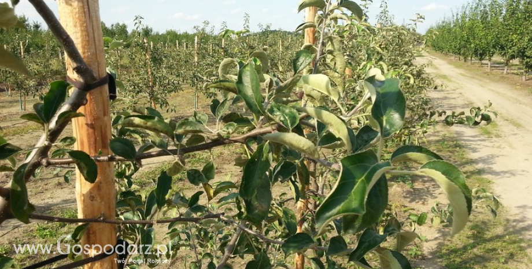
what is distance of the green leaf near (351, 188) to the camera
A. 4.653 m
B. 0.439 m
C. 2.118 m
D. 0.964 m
B
